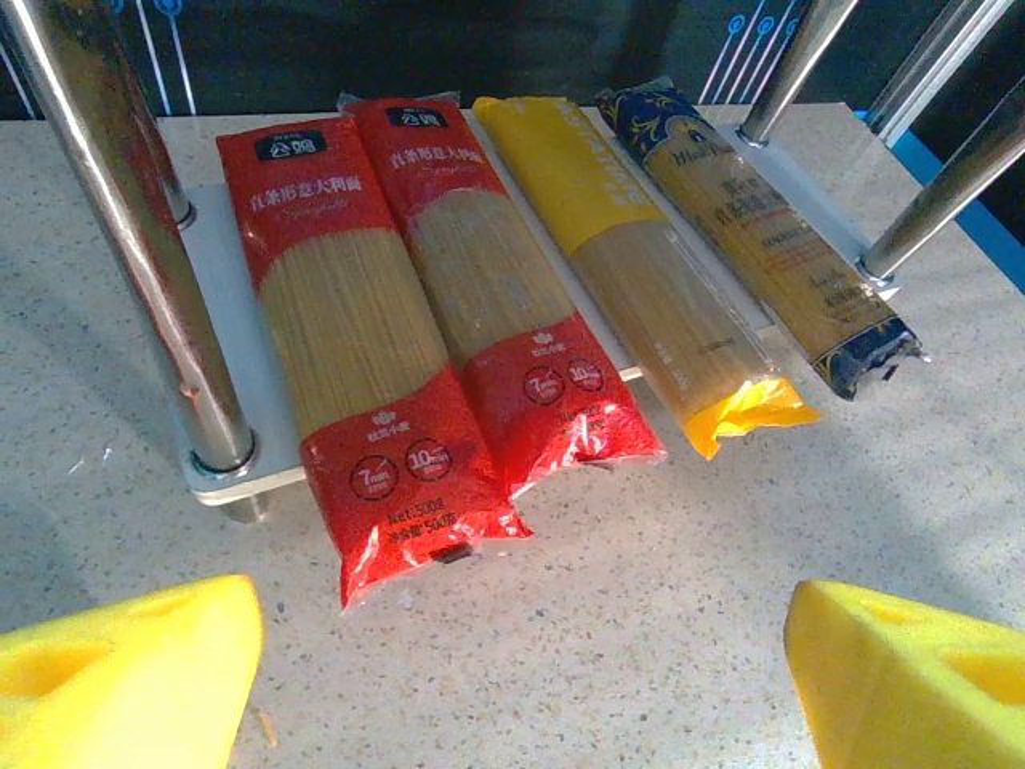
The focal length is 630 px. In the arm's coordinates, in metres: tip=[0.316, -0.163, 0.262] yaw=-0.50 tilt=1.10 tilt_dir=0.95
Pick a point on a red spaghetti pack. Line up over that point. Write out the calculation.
Red spaghetti pack: at (401, 471)
Going straight down, the gripper lands at: (397, 754)
Gap right in the picture: about -0.016 m
Gap up in the picture: about 0.098 m
Picture right, in the arm's axes = (cos(yaw), sin(yaw)) = (cos(-0.50), sin(-0.50)) = (0.878, -0.479)
Picture up, in the arm's axes = (-sin(yaw), cos(yaw)) = (0.479, 0.878)
Move = gap right * picture right + gap up * picture up = -0.016 * (0.878, -0.479) + 0.098 * (0.479, 0.878) = (0.033, 0.094) m
Goal = tip + move = (0.316, -0.163) + (0.033, 0.094) = (0.349, -0.069) m
Length of the move = sqrt(0.033^2 + 0.094^2) = 0.100 m
Lined up before the move (within 0.02 m)? 0.100 >= 0.02, so no
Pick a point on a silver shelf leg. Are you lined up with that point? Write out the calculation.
Silver shelf leg: at (990, 151)
Going straight down, the gripper lands at: (397, 754)
Gap right in the picture: about 0.302 m
Gap up in the picture: about 0.306 m
Picture right, in the arm's axes = (cos(yaw), sin(yaw)) = (cos(-0.50), sin(-0.50)) = (0.878, -0.479)
Picture up, in the arm's axes = (-sin(yaw), cos(yaw)) = (0.479, 0.878)
Move = gap right * picture right + gap up * picture up = 0.302 * (0.878, -0.479) + 0.306 * (0.479, 0.878) = (0.412, 0.124) m
Goal = tip + move = (0.316, -0.163) + (0.412, 0.124) = (0.728, -0.039) m
Length of the move = sqrt(0.412^2 + 0.124^2) = 0.430 m
Lined up (within 0.02 m)? 0.430 >= 0.02, so no
